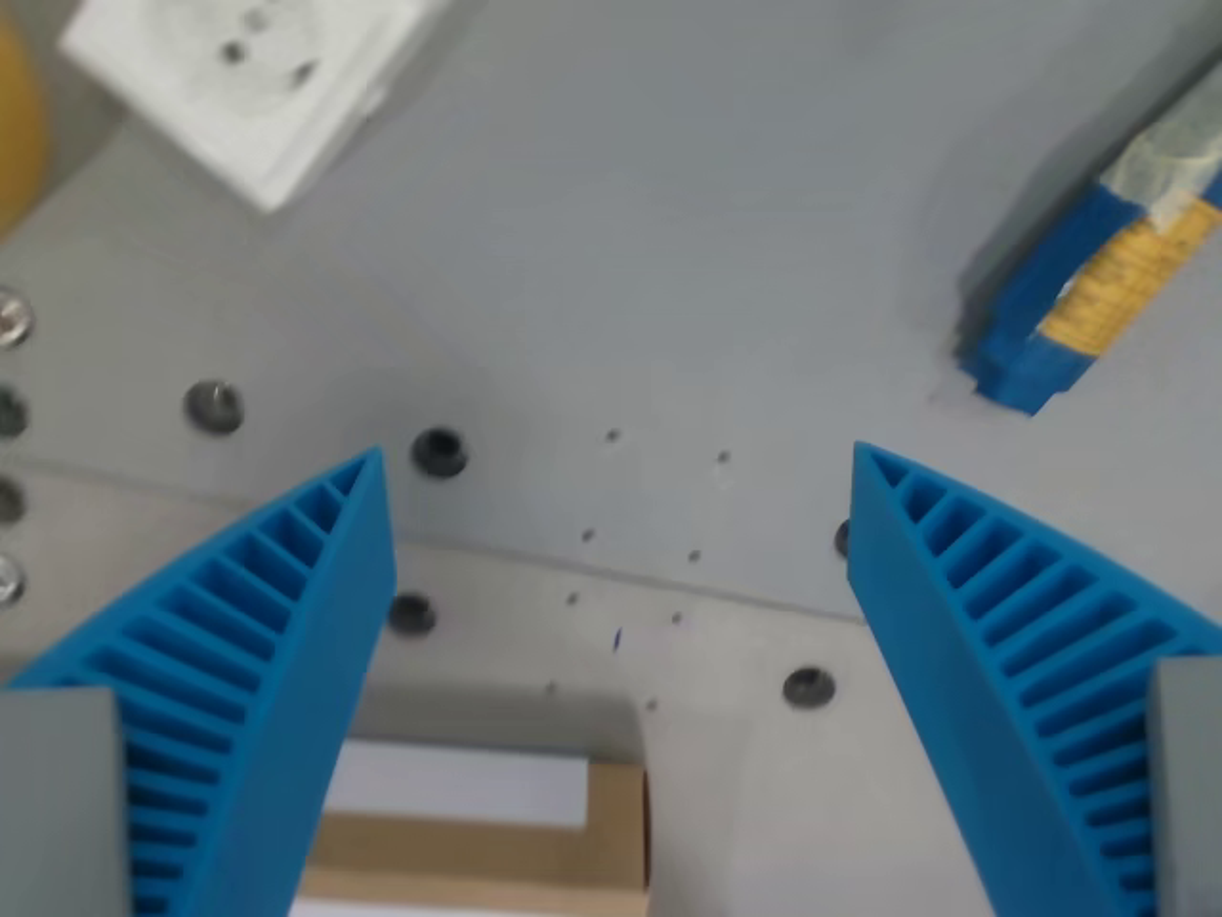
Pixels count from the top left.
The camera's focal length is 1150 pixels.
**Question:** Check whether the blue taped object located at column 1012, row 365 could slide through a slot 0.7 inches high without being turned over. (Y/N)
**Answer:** N.

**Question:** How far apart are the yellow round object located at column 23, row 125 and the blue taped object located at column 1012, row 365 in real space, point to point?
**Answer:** 10.9 inches.

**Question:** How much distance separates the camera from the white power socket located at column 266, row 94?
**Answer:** 10.9 inches.

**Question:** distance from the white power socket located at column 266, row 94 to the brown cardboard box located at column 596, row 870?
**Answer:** 9.7 inches.

